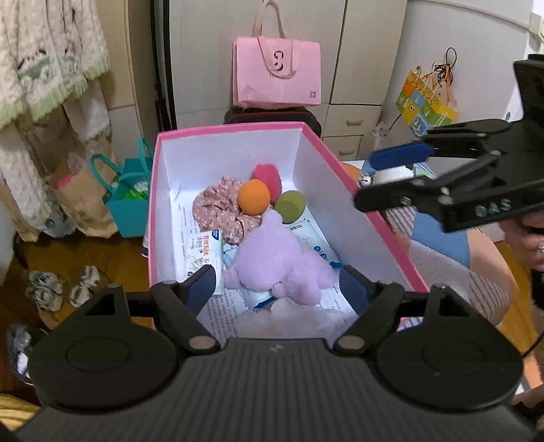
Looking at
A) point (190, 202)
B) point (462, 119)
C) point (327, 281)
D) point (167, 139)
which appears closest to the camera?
point (327, 281)

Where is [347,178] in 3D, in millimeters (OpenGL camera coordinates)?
(79, 34, -267)

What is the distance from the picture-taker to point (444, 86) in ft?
2.46

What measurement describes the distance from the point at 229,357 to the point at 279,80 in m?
0.91

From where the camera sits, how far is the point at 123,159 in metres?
1.04

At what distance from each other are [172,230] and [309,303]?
20.2 cm

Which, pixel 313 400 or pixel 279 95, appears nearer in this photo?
pixel 313 400

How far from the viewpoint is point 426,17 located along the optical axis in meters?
0.73

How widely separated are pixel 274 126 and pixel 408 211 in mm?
266

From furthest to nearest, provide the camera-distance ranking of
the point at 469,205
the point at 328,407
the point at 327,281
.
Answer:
the point at 327,281
the point at 469,205
the point at 328,407

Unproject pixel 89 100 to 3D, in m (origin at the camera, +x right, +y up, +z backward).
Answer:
(-0.724, 0.430, -0.730)

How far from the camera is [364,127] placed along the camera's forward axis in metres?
1.26

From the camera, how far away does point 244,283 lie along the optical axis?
0.804 feet

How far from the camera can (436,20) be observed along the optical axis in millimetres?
689

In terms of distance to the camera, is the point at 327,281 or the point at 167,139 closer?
the point at 327,281

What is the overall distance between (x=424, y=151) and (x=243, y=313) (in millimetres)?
231

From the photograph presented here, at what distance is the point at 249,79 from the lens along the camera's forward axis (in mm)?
787

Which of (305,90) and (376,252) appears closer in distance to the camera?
(376,252)

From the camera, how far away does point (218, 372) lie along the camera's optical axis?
4.7 centimetres

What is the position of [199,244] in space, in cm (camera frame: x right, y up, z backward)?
(-8.6, -4.0, -27.9)

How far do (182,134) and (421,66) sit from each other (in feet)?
3.52

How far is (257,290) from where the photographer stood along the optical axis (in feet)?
0.79

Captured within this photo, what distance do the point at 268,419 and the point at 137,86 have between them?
1.16 m
